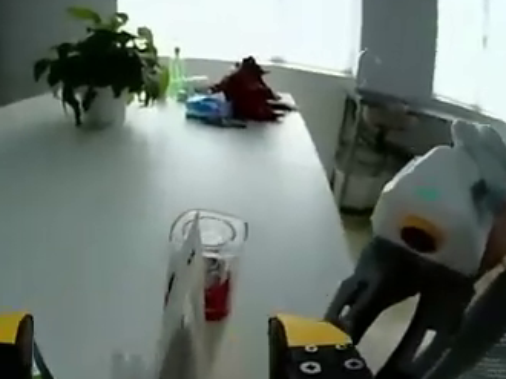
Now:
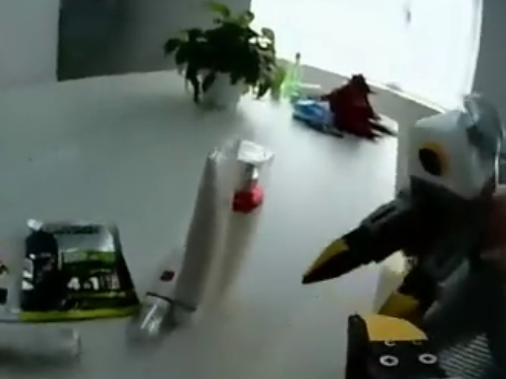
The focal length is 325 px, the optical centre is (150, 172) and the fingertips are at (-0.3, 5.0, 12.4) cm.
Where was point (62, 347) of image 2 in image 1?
out of view
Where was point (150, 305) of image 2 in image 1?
out of view
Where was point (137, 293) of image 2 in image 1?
out of view
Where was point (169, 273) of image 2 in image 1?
out of view
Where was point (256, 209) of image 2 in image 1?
[228, 314]
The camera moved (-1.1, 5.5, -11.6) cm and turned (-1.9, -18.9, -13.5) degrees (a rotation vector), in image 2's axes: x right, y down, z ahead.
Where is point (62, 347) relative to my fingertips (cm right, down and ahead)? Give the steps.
Match in image 1: out of view, so can't triangulate
Depth by eye: about 23.6 cm
Right of the camera: about -7.4 cm
Down from the camera: about 14.6 cm
From the fingertips = (right, down, depth) - fingertips = (-7.4, 14.6, 23.6) - (-0.3, 5.0, 12.4) = (-7.1, 9.6, 11.2) cm
Is that point where the fingertips would close? no
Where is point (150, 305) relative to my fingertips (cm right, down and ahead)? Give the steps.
Match in image 1: out of view, so can't triangulate
Depth by eye: about 28.6 cm
Right of the camera: about 0.0 cm
Down from the camera: about 12.4 cm
From the fingertips = (right, down, depth) - fingertips = (0.0, 12.4, 28.6) - (-0.3, 5.0, 12.4) = (0.3, 7.4, 16.2) cm
Is that point where the fingertips would close? no
